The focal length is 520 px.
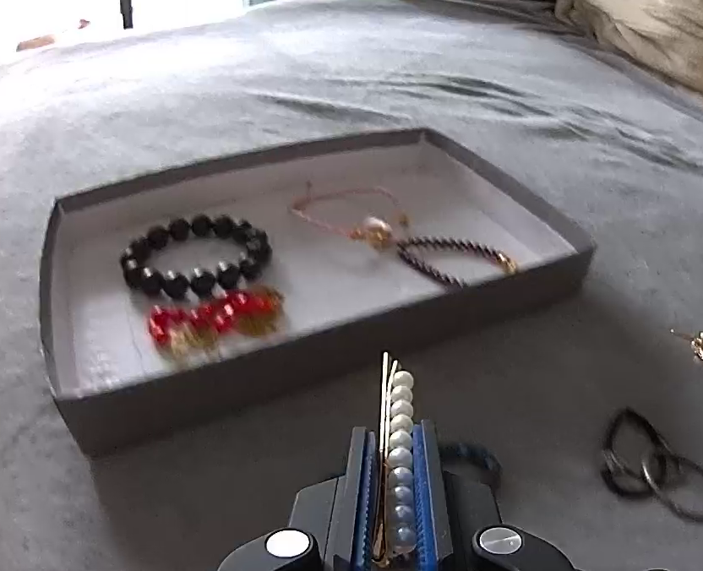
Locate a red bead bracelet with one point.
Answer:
[215, 319]

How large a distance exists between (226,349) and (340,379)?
0.192ft

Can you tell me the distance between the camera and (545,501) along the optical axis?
18.4cm

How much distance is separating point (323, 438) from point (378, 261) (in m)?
0.134

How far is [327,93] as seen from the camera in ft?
1.868

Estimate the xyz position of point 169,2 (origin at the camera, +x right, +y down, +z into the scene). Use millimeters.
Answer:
(-963, -1461, 2294)

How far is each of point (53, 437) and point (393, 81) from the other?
1.793 feet

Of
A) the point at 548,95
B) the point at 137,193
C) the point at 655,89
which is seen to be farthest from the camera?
the point at 655,89

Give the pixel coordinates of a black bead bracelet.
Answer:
(195, 254)

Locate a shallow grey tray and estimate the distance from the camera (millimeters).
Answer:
[309,350], 213 millimeters

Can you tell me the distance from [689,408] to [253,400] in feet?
0.713

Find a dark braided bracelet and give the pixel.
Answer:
[455,262]

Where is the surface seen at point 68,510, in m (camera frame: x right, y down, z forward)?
(-0.114, 0.086, 0.170)

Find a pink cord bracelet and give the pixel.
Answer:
(350, 214)

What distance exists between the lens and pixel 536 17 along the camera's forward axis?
1078 mm

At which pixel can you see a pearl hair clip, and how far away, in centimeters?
(400, 424), 12.3 centimeters

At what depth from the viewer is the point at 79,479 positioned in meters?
0.182

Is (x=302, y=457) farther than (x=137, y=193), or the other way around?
(x=137, y=193)

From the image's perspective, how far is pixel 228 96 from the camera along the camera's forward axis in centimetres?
55.8

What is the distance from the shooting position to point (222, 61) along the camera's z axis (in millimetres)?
681

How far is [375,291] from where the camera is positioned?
29.0 centimetres

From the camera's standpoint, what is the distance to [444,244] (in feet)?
1.074

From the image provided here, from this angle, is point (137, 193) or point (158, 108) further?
point (158, 108)
